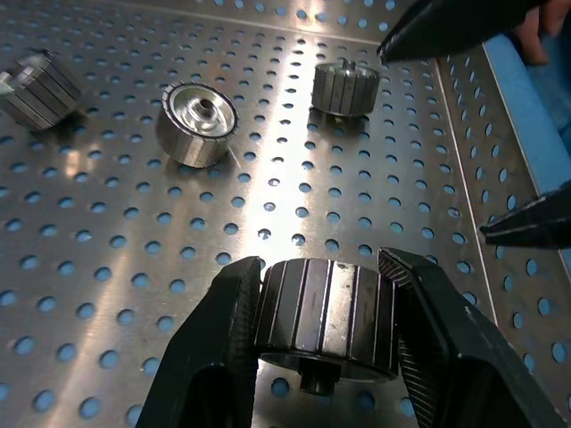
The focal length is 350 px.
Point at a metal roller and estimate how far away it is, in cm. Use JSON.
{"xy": [345, 86], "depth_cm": 20.8}
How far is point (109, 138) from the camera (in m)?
0.212
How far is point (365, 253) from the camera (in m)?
0.188
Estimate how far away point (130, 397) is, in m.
0.139
